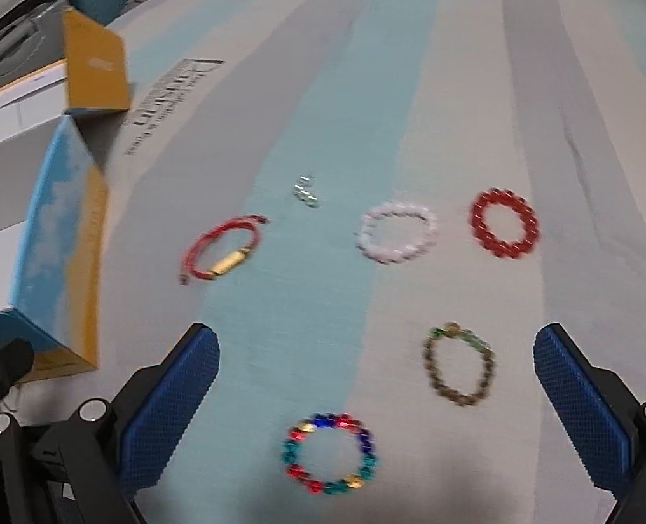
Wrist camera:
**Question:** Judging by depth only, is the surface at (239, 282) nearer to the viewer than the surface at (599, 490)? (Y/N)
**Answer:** N

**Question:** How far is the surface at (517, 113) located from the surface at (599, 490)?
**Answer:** 44.9 centimeters

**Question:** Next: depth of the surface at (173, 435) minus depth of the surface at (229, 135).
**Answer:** -37.3 centimeters

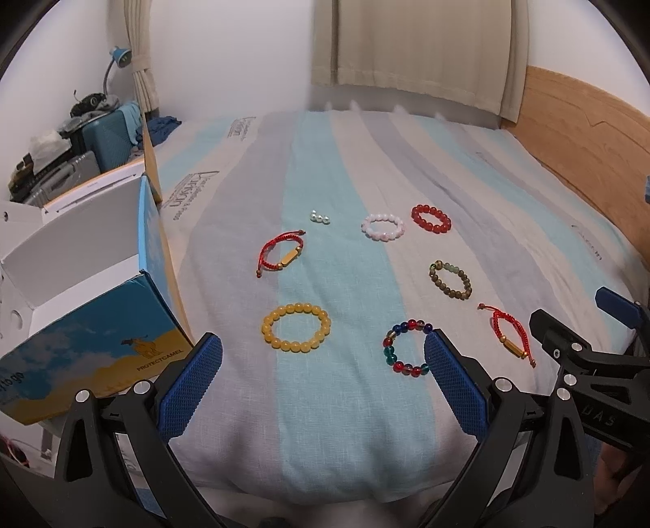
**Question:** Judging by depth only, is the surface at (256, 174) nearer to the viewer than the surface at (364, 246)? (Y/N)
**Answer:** N

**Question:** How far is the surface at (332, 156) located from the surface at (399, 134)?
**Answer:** 42.0 centimeters

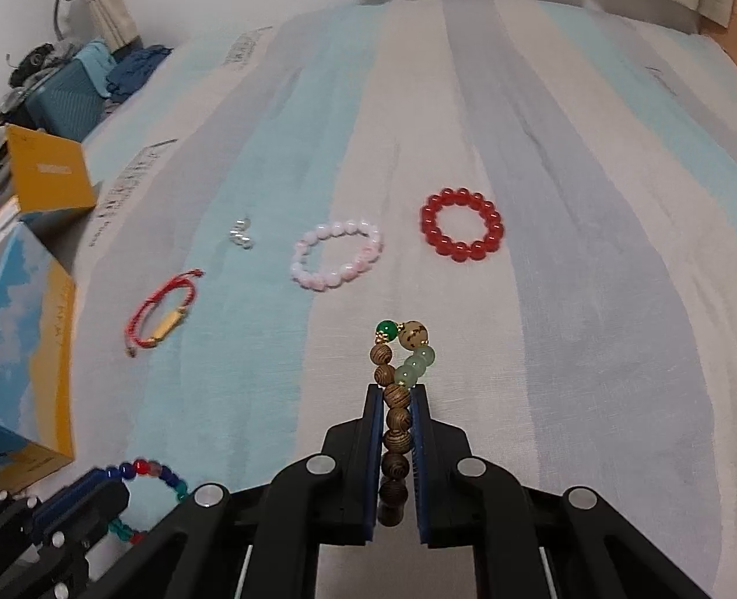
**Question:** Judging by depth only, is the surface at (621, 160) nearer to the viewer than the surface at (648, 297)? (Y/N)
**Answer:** N

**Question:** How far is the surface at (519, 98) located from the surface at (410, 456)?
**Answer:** 49.8 centimeters

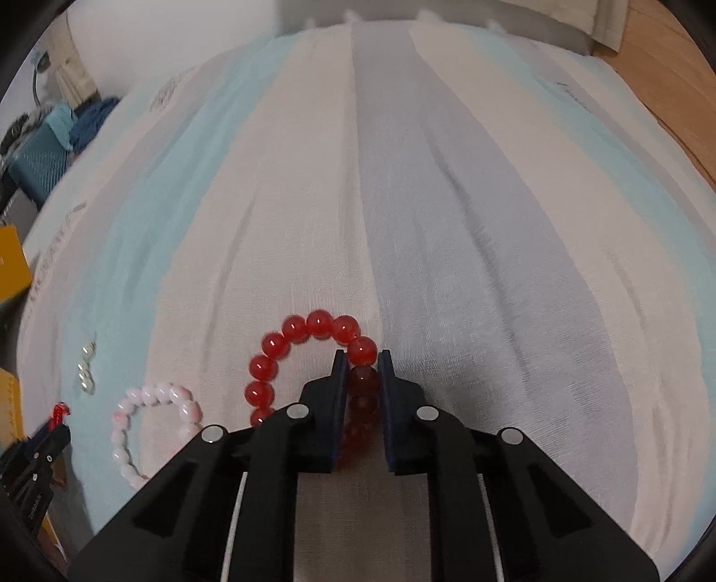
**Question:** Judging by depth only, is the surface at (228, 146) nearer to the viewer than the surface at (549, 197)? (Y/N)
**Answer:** N

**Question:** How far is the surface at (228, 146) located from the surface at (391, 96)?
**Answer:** 20.7 centimeters

